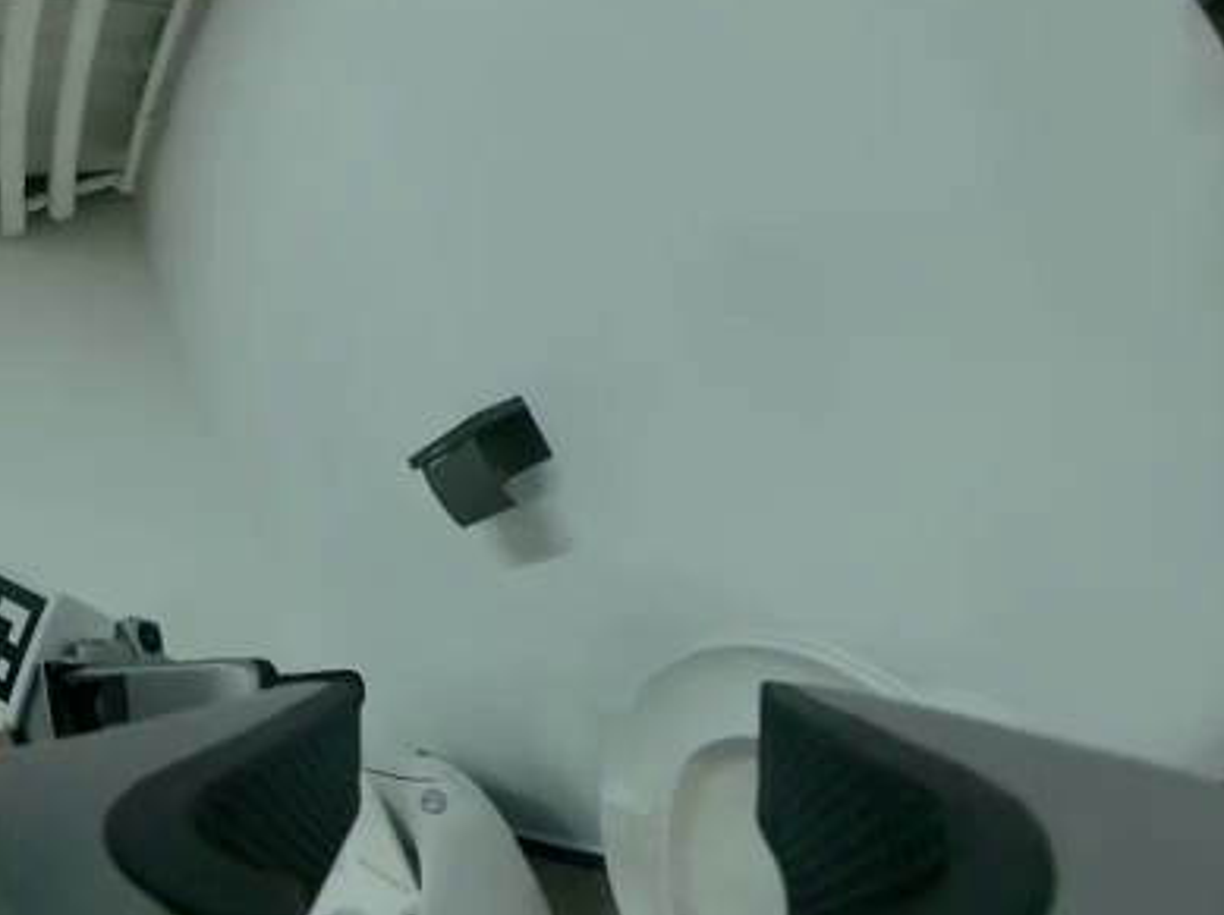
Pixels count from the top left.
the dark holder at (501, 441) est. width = 0.176 m
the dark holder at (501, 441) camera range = 0.669 m
